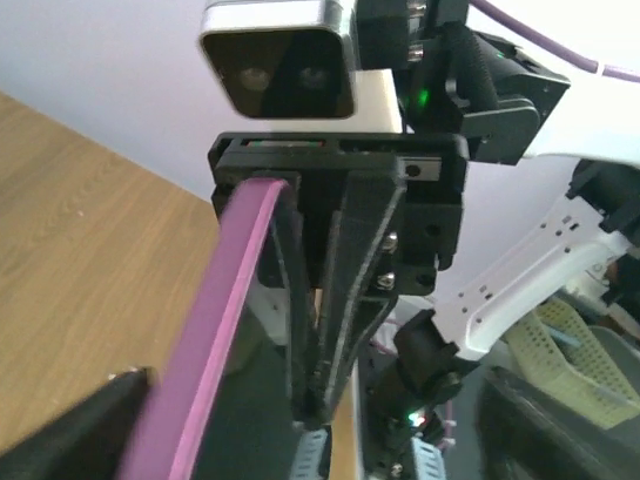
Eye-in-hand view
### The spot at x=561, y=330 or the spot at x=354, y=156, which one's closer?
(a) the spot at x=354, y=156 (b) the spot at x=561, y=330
a

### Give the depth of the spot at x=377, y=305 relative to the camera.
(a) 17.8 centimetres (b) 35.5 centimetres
a

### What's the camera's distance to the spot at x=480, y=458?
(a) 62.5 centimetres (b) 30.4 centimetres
a

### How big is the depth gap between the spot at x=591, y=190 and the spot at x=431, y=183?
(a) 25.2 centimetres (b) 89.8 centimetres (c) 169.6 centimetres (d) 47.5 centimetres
a

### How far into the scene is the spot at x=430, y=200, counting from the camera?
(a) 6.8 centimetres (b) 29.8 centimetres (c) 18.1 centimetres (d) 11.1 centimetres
c

